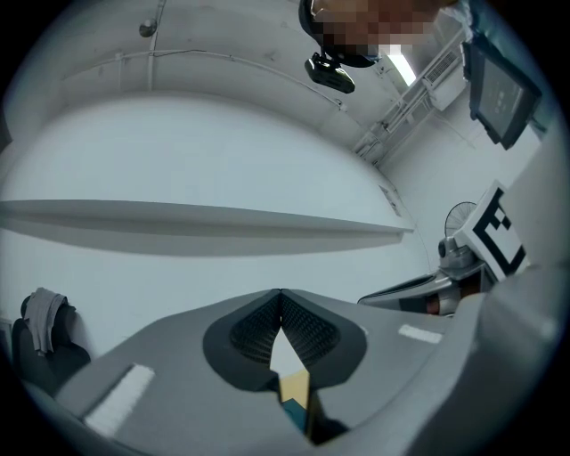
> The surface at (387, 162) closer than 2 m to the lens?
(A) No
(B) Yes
(A) No
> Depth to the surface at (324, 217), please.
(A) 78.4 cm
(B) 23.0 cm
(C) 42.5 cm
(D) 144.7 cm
(A) 78.4 cm
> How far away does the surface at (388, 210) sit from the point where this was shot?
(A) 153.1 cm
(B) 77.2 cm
(A) 153.1 cm
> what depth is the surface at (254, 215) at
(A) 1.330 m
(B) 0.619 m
(B) 0.619 m
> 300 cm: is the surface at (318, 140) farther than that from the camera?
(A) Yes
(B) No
(B) No
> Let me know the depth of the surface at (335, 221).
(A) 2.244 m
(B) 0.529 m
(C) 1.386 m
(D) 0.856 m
(D) 0.856 m
